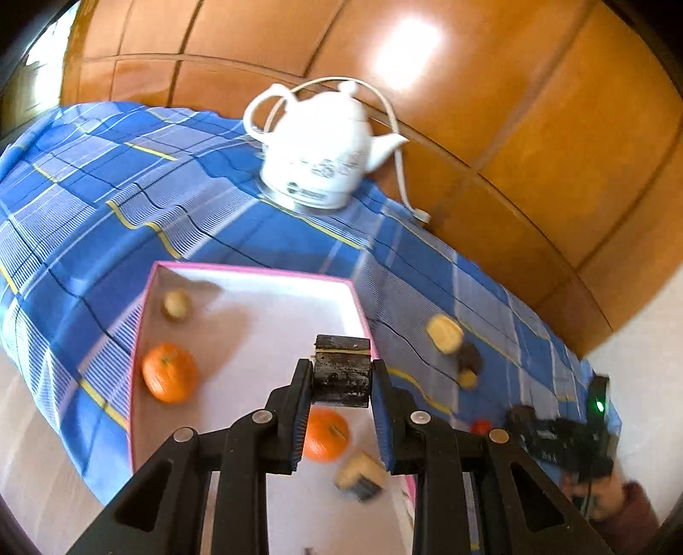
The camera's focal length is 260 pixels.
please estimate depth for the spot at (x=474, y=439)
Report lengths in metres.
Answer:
About 0.065 m from the camera.
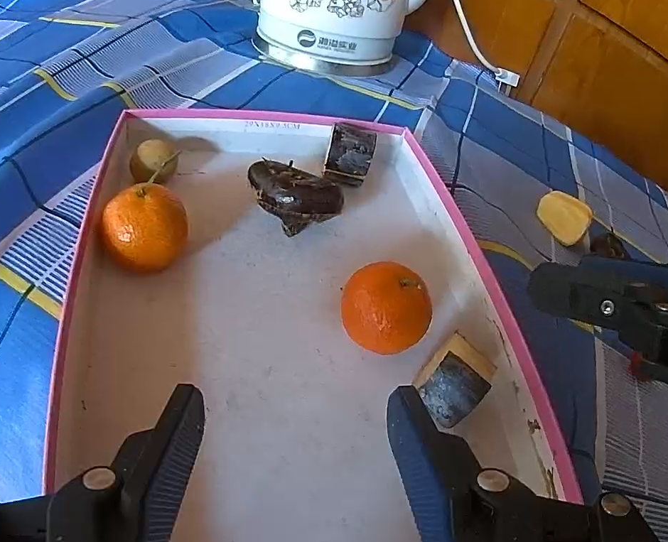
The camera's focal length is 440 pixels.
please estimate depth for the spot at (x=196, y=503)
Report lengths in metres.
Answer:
About 0.133 m from the camera.
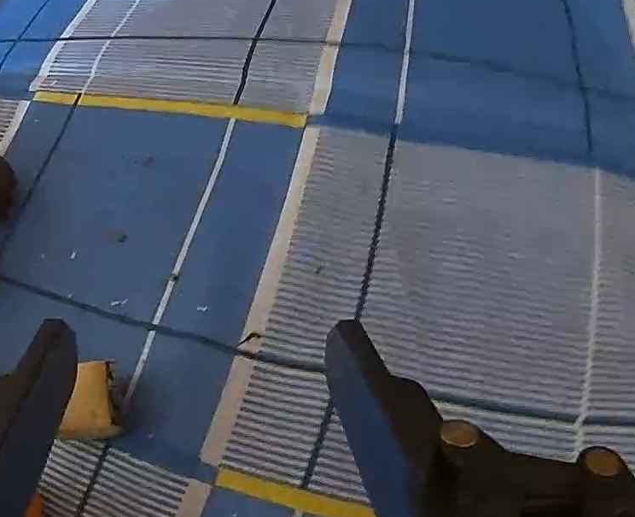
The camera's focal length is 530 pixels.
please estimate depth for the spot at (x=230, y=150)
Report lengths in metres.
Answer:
About 0.233 m from the camera.
